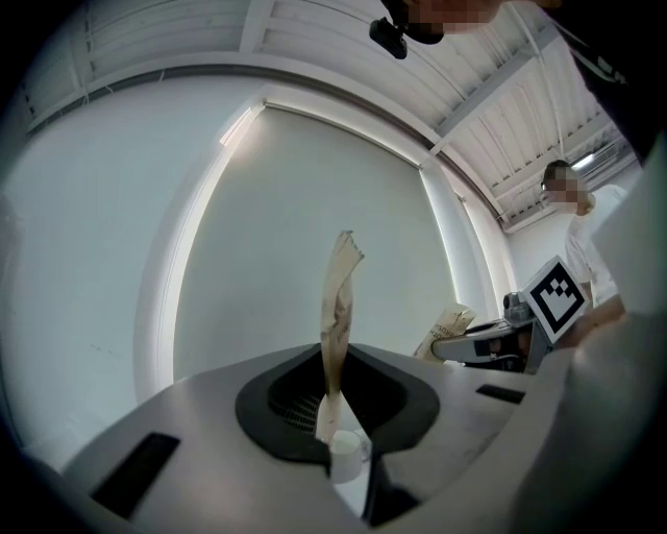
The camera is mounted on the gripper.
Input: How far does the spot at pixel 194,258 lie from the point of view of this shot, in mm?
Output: It's 386mm away.
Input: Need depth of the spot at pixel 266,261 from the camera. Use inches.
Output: Approximately 19.1in.
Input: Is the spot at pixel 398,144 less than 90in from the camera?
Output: yes
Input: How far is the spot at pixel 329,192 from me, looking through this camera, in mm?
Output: 708mm from the camera.
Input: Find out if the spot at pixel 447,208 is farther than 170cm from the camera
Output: no
